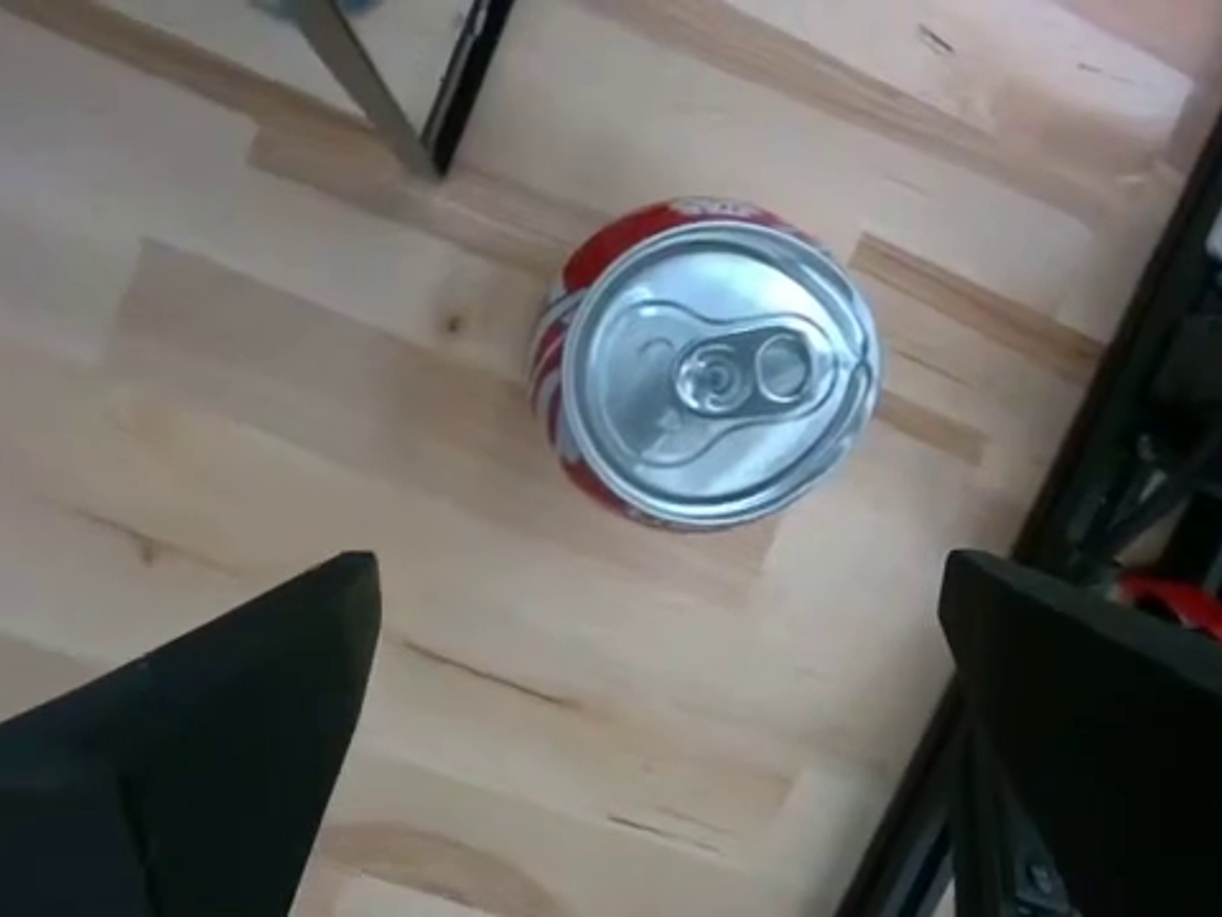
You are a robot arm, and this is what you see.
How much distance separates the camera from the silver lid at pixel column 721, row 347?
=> Roughly 14.1 cm from the viewpoint.
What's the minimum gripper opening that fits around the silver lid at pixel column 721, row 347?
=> 5.5 cm or so.
